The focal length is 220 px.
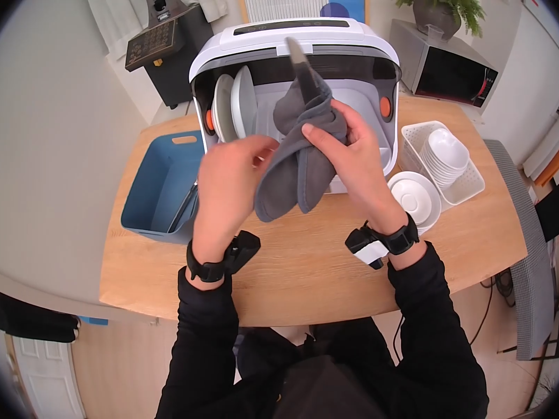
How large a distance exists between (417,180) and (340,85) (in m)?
0.338

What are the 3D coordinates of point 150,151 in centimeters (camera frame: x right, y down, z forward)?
(-30.9, -13.7, 43.3)

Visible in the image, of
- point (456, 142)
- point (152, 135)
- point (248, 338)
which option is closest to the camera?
point (456, 142)

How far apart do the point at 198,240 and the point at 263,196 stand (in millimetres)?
86

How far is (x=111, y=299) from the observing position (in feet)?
1.274

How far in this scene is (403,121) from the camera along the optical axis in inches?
19.04

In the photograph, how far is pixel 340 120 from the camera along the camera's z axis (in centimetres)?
21.0

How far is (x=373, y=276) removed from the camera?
350 mm

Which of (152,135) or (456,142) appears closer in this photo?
(456,142)

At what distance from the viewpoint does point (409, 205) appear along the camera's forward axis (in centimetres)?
33.3

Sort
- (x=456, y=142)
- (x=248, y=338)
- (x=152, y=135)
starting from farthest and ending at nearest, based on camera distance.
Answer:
(x=152, y=135) → (x=248, y=338) → (x=456, y=142)

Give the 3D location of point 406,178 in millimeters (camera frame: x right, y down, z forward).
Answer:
(232, -55, 339)

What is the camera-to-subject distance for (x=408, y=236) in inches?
8.99

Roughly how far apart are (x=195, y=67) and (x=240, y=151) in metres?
0.215

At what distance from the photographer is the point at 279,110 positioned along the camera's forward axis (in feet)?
0.757

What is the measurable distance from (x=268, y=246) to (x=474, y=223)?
483mm

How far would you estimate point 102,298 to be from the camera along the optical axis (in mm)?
394

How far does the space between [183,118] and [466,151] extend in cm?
81.8

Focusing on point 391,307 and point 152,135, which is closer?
point 391,307

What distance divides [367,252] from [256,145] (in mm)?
195

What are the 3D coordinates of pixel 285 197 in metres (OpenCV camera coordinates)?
(0.007, -0.014, 0.239)

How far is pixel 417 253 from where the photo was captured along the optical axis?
0.247 meters
